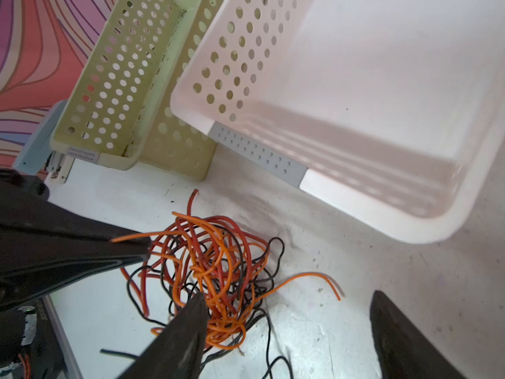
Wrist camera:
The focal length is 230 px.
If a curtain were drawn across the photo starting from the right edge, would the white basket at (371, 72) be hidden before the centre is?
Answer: yes
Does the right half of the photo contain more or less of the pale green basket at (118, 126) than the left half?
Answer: less
